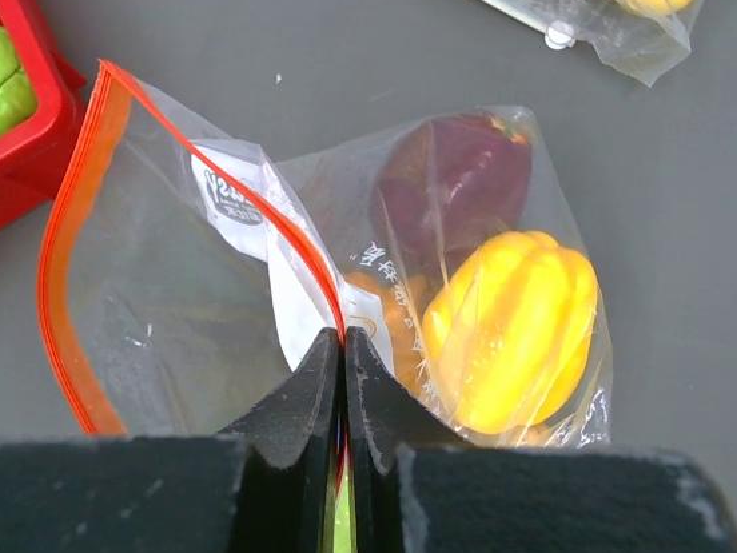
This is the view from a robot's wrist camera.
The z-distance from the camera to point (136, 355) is 32.7 centimetres.
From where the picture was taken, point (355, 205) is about 32.5 centimetres away.
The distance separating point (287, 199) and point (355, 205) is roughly 16.0 centimetres.
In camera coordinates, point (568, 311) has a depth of 24.4 centimetres.
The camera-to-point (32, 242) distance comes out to 34.6 centimetres.
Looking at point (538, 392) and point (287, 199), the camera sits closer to point (287, 199).
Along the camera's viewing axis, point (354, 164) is 33.1 centimetres out.
